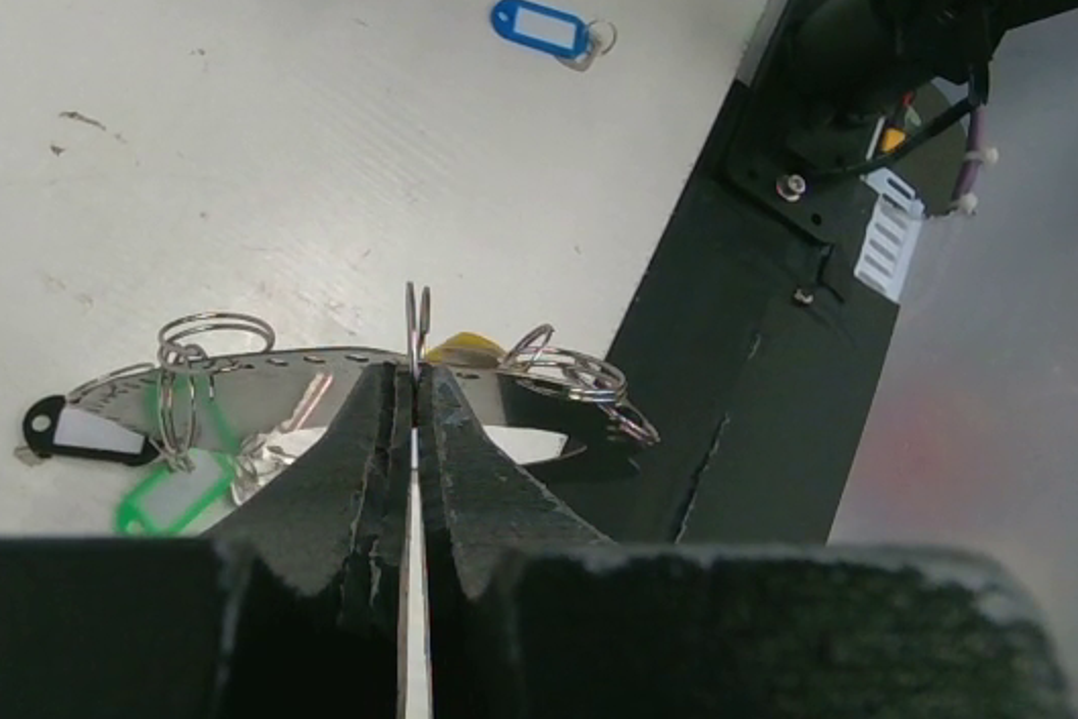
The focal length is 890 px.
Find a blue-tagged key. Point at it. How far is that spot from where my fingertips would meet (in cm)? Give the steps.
Where the fingertips would meet: at (416, 386), depth ~ 14.9 cm
Blue-tagged key: at (530, 23), depth ~ 41.9 cm
Forward = object depth - fingertip depth = 41.9 - 14.9 = 27.0 cm
Right of the fingertips ~ 5.1 cm
Down from the fingertips ~ -13.8 cm
Straight-line distance = sqrt(forward**2 + right**2 + down**2) = sqrt(27.0**2 + 5.1**2 + (-13.8)**2) = 30.7 cm
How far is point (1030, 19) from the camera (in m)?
0.361
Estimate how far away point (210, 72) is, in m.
0.367
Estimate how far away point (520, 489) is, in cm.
9.0
